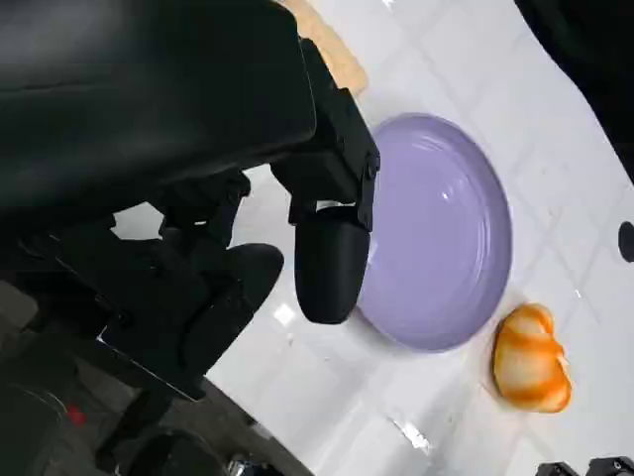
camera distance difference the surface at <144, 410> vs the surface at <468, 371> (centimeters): 39.4
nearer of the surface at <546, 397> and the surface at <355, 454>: surface at <355, 454>
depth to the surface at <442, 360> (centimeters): 34.4
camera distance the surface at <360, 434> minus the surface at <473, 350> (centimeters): -6.6
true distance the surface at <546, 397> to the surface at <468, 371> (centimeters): 7.1
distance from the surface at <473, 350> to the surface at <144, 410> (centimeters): 66.4
